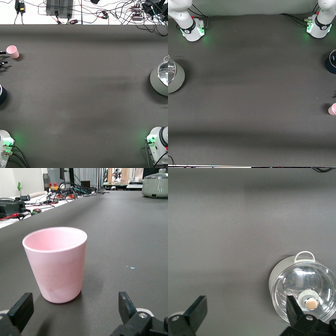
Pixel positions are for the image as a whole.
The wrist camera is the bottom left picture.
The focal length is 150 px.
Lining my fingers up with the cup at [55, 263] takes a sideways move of 0.021 m to the left.
